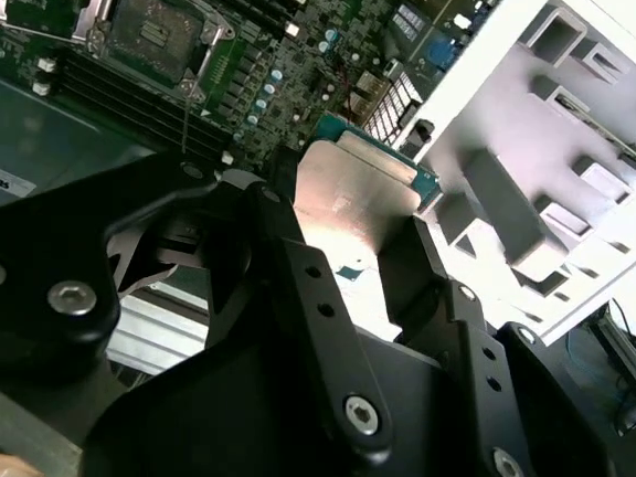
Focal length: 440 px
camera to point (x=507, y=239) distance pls ~30.0 cm
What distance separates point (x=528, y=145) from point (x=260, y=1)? ~25.2 cm
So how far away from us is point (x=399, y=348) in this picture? ~9.0 cm
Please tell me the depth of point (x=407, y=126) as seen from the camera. ~20.3 cm
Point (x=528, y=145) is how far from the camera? ~38.1 cm
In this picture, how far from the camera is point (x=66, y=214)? ~7.6 cm
